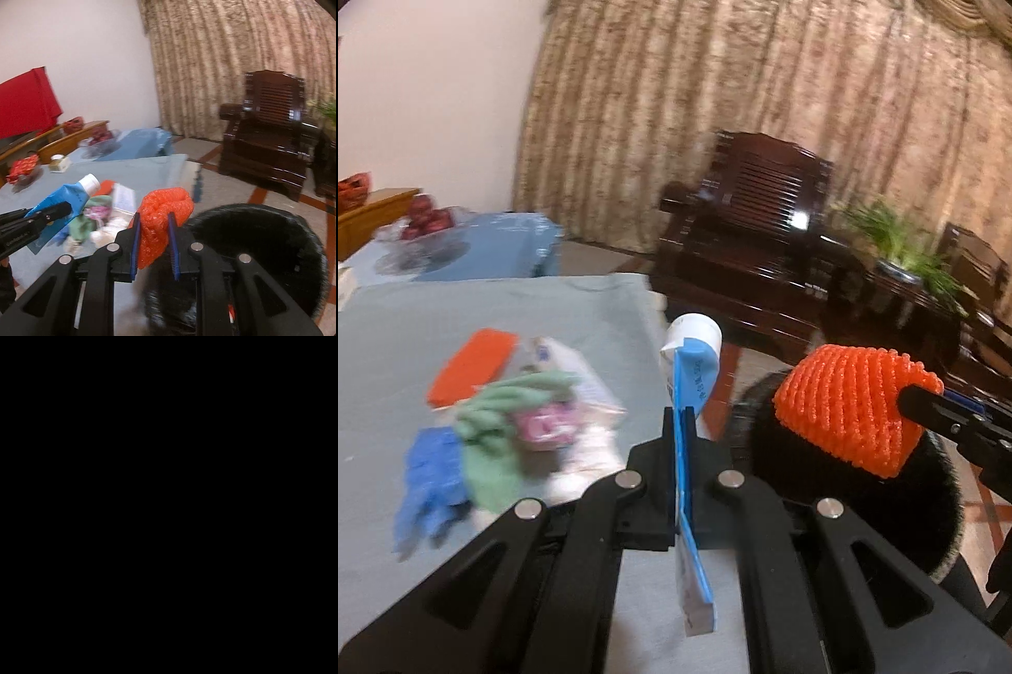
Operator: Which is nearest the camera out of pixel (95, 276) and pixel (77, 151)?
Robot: Pixel (95, 276), I think.
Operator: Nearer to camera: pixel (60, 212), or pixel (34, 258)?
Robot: Pixel (60, 212), it seems.
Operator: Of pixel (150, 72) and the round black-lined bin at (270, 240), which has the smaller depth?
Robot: The round black-lined bin at (270, 240) is the nearer one.
